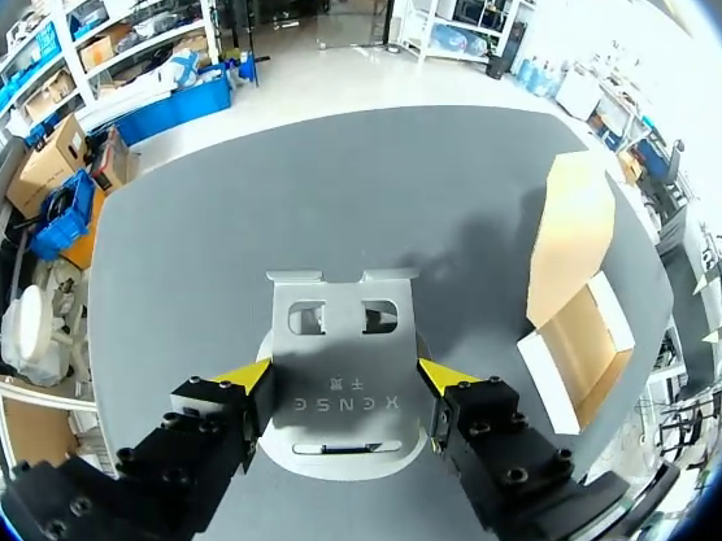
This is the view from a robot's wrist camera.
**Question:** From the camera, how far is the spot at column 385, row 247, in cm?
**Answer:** Roughly 31.1 cm

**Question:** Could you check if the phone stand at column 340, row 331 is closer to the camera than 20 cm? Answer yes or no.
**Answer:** Yes

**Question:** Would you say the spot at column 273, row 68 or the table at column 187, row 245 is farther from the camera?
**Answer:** The spot at column 273, row 68

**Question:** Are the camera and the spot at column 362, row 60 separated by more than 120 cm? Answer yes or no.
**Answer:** Yes

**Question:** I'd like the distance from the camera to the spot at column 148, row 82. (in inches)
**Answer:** Roughly 44.3 in

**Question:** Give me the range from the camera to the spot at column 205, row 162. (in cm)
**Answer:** Roughly 34.8 cm

